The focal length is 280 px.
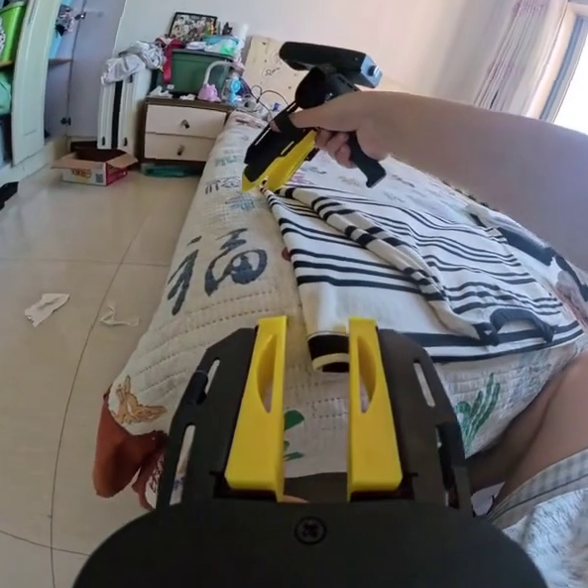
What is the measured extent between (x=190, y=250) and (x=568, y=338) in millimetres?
628

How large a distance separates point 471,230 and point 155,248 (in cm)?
108.8

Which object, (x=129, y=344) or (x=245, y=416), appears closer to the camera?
(x=245, y=416)

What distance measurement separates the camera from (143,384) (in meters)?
0.197

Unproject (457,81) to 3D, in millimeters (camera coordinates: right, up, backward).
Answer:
(1491, 2068, -1915)

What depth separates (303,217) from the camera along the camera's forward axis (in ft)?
1.044

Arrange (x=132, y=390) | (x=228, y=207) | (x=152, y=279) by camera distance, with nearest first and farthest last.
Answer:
1. (x=132, y=390)
2. (x=228, y=207)
3. (x=152, y=279)

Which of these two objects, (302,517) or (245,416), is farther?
(245,416)

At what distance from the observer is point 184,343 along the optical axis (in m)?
0.189

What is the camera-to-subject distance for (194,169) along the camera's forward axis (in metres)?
1.731

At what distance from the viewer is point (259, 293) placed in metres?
0.200

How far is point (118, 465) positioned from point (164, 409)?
0.449ft

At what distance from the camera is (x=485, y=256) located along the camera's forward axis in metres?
0.452

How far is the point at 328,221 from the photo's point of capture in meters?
0.325

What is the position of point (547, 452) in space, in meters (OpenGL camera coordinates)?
(0.406, -0.252, -0.280)

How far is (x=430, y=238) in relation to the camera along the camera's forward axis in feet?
1.390

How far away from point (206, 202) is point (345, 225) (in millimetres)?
193

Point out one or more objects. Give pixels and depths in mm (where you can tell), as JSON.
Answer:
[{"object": "nightstand", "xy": [176, 129], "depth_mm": 1504}, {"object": "knee", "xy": [582, 411]}]
